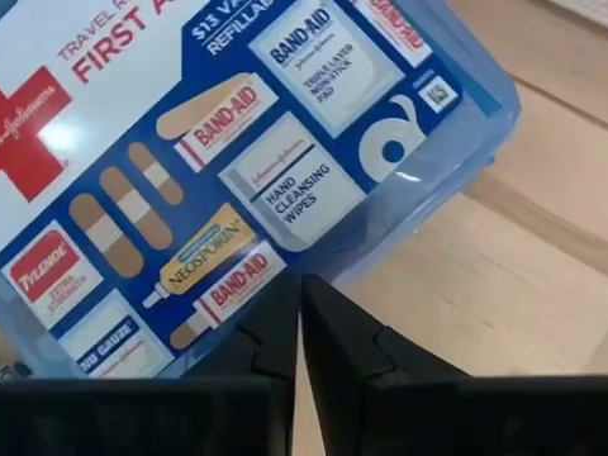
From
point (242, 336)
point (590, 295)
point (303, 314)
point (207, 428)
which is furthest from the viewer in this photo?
point (590, 295)

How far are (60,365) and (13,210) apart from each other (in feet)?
0.141

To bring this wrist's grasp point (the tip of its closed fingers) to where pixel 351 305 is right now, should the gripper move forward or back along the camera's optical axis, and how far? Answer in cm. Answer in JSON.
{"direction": "back", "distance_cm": 2.4}

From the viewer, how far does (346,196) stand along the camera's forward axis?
104mm

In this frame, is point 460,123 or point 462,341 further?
point 462,341

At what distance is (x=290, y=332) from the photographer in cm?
7.3

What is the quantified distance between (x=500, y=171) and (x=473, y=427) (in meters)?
0.124

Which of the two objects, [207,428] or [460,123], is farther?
[460,123]

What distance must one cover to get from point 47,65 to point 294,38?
0.066m

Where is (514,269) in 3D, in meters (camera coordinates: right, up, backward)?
(0.071, -0.014, -0.144)

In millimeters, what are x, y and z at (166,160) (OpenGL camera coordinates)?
(-35, 17, -103)

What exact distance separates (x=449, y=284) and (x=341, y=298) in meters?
0.069

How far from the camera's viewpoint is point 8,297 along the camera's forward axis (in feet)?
0.339

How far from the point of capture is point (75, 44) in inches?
4.12

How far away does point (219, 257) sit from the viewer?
0.103m

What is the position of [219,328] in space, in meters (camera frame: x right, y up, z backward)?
(-0.021, -0.025, -0.103)

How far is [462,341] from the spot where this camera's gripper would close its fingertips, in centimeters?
6.5

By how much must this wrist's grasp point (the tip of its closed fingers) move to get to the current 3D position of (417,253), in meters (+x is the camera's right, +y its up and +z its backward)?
(0.037, 0.010, -0.035)

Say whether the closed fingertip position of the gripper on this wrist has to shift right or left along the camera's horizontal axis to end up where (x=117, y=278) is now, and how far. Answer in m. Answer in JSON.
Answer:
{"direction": "left", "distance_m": 0.050}

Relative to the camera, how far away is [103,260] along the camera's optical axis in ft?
0.337

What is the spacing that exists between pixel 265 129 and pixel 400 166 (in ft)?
0.114

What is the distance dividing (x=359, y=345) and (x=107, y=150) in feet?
0.263

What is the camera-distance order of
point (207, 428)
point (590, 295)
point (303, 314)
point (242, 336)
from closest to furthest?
1. point (207, 428)
2. point (242, 336)
3. point (303, 314)
4. point (590, 295)

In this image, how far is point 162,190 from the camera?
4.05 inches

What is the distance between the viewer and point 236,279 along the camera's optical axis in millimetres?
103

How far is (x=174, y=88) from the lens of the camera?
10.3 cm
